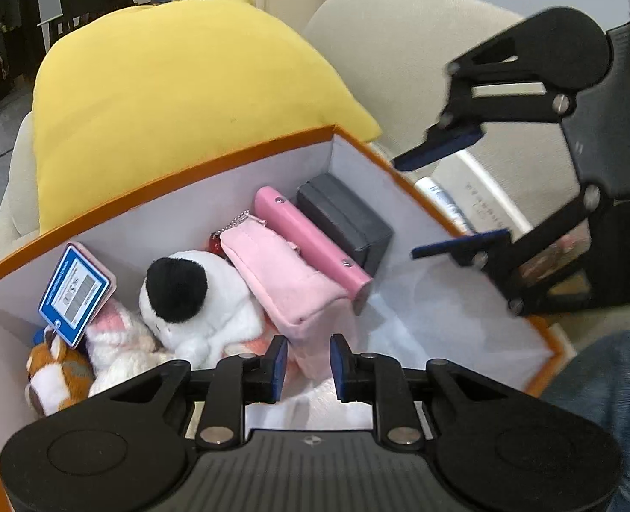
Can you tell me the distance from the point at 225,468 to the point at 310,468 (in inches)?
0.64

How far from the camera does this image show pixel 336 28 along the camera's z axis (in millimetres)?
542

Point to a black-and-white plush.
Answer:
(195, 301)

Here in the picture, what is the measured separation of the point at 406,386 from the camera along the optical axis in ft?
0.267

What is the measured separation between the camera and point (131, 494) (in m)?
0.037

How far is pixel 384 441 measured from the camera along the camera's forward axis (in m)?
0.059

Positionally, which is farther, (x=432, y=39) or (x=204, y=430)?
(x=432, y=39)

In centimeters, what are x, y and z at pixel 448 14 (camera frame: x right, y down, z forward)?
(19.7, -35.5, 33.7)

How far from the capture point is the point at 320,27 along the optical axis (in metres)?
0.581

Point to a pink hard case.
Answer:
[310, 242]

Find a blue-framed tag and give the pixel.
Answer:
[75, 295]

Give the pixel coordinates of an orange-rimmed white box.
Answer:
(242, 160)

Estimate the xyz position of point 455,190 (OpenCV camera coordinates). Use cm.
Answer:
(18.3, -8.7, 38.4)

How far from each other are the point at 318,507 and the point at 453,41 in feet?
1.639

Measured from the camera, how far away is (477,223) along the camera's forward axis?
0.372 metres

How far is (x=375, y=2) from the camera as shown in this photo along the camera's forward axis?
1.444 ft

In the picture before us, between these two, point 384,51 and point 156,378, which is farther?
point 384,51

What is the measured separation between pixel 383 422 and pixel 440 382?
0.079 feet

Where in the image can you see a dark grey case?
(344, 220)

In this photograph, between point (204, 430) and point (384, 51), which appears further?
point (384, 51)

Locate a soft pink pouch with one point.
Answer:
(284,276)

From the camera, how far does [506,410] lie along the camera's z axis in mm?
60
